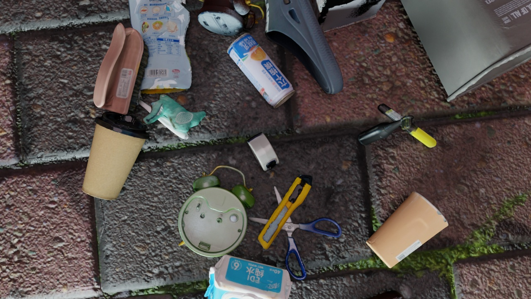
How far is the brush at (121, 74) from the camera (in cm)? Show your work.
Edges: (129, 27), (108, 111)
Real size across the view ~ 14.6 cm
Apparent size = sqrt((129 - 108)**2 + (111 - 27)**2) = 87 px
Focal length ~ 380 px
Distance = focal length * real size / apparent size = 380 * 14.6 / 87 = 63.8 cm
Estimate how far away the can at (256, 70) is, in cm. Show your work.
Edges: (235, 39), (285, 101)
Real size across the view ~ 14.3 cm
Apparent size = sqrt((285 - 235)**2 + (101 - 39)**2) = 80 px
Distance = focal length * real size / apparent size = 380 * 14.3 / 80 = 67.9 cm
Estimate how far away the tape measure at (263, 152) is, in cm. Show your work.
Edges: (254, 135), (272, 167)
Real size across the view ~ 6.5 cm
Apparent size = sqrt((272 - 254)**2 + (167 - 135)**2) = 37 px
Distance = focal length * real size / apparent size = 380 * 6.5 / 37 = 66.8 cm
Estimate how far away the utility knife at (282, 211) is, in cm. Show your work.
Edges: (309, 175), (261, 245)
Real size across the view ~ 14.9 cm
Apparent size = sqrt((309 - 261)**2 + (245 - 175)**2) = 85 px
Distance = focal length * real size / apparent size = 380 * 14.9 / 85 = 66.6 cm
